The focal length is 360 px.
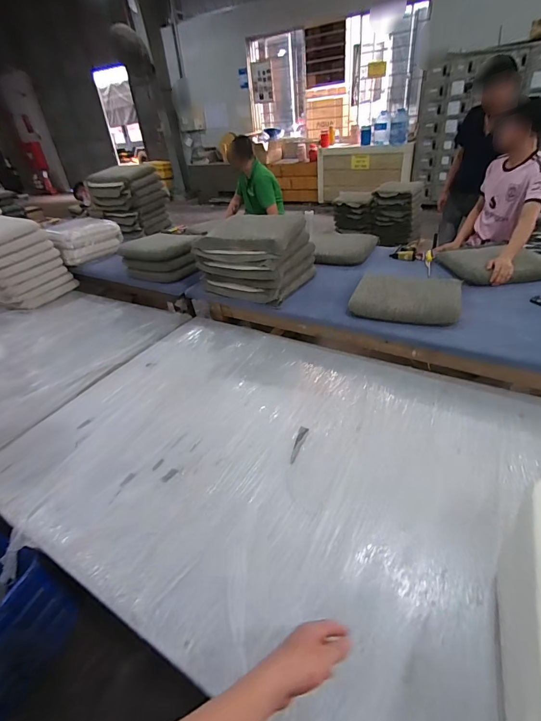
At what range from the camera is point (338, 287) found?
1.84 metres

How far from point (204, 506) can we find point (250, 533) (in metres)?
0.17

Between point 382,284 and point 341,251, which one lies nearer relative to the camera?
point 382,284

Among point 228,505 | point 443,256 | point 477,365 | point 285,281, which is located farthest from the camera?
point 443,256

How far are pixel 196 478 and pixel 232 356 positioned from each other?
0.64 meters

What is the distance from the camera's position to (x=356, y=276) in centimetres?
194.2

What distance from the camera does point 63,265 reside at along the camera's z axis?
8.047ft

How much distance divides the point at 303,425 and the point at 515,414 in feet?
2.32

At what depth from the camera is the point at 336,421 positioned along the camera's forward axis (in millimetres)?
1248

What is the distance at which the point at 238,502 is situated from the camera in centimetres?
105.8

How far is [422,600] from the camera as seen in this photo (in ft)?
2.62

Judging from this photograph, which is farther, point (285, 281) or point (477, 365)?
point (285, 281)

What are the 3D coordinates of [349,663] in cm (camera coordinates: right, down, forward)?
(15.8, 60.3, 72.2)

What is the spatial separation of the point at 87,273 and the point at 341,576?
2394 mm

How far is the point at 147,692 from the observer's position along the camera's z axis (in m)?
1.16

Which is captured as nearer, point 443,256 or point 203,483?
point 203,483

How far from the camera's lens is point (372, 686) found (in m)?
0.69

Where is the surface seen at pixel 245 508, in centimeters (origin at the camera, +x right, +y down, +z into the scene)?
(-7.1, 42.4, 103.8)

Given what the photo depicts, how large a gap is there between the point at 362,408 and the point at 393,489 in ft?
1.08

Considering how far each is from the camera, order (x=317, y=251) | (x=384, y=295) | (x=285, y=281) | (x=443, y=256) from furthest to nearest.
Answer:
(x=317, y=251)
(x=443, y=256)
(x=285, y=281)
(x=384, y=295)

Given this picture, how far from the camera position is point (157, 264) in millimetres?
2059

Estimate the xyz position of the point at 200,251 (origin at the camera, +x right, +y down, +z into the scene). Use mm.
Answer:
(-329, -513, 1703)

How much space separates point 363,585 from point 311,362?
895mm
